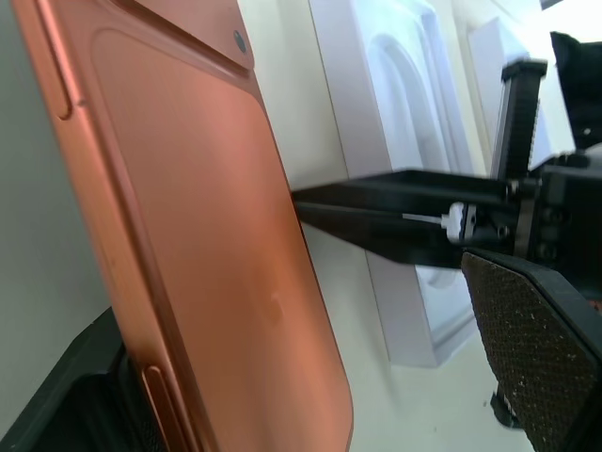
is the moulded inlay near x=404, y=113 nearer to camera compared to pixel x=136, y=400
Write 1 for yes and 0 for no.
0
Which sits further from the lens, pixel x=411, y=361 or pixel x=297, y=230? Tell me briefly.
That would be pixel x=411, y=361.
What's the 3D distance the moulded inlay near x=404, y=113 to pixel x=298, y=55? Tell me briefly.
I get 8.0 cm.
